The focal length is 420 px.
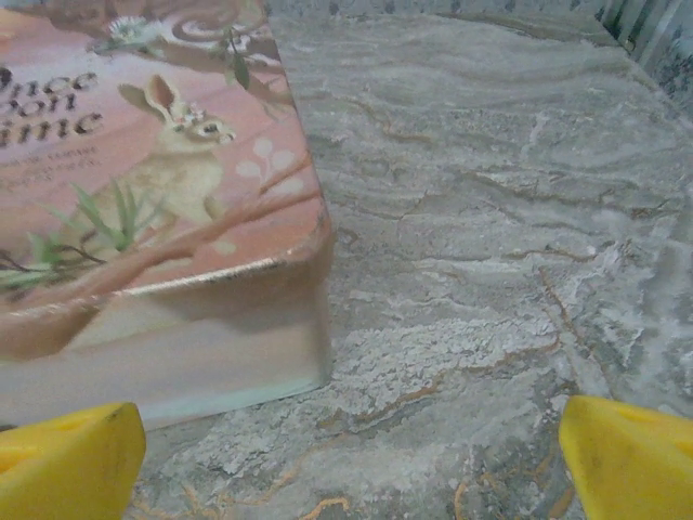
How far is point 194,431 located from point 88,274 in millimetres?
87

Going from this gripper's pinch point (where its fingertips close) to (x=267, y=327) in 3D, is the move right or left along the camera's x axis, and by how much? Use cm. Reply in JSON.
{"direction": "left", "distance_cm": 2.4}

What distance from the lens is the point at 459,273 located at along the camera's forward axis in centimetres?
20.2

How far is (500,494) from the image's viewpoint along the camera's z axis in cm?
14.4

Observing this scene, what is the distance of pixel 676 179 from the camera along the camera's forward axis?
24.3 cm

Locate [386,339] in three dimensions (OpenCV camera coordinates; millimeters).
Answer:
(16, 34, 181)

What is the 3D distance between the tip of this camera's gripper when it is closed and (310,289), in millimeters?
35

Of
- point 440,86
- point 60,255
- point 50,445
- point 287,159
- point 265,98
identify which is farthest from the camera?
point 440,86

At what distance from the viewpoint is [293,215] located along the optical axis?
4.22 inches

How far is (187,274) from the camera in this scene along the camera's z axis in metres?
0.096

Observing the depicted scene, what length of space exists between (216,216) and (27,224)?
48 millimetres

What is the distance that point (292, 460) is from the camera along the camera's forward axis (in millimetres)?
151

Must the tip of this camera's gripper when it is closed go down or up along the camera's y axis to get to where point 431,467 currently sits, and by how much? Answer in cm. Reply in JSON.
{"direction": "down", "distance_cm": 3.8}

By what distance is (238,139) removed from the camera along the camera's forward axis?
127 millimetres

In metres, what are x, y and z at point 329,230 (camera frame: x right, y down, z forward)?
(-0.005, -0.008, 0.107)

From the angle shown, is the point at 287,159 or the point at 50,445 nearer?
the point at 50,445

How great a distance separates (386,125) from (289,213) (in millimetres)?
189

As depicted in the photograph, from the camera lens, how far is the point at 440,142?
0.868ft

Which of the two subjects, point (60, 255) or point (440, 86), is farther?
point (440, 86)

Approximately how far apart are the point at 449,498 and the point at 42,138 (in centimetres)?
17.7

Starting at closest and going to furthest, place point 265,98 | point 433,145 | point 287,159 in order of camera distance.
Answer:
1. point 287,159
2. point 265,98
3. point 433,145

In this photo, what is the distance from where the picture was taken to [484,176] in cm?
24.5

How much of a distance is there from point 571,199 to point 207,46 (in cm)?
19.8

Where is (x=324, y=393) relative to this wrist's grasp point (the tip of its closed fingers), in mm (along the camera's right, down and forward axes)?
(-10, 17, 73)

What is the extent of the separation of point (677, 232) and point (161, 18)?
0.883ft

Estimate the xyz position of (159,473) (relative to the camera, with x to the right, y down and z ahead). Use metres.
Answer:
(-0.067, 0.076, 0.149)
